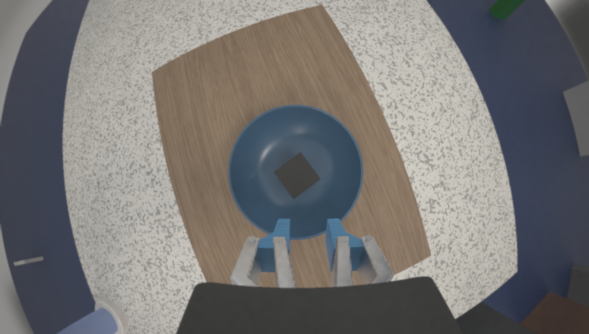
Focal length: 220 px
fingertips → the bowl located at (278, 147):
7 inches
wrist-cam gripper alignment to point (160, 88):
Left 10 inches and up 4 inches
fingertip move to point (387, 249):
Right 5 inches, down 5 inches and forward 4 inches
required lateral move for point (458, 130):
Right
